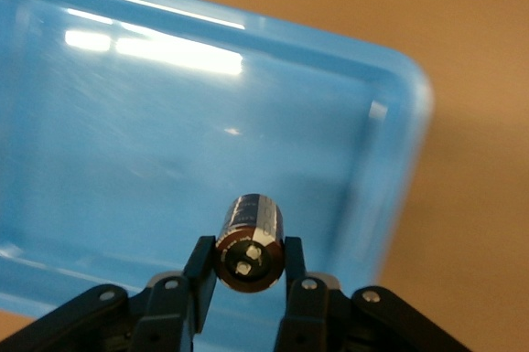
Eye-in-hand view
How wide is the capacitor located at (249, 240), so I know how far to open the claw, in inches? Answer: roughly 1.1 inches
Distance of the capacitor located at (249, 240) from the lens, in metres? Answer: roughly 0.142 metres
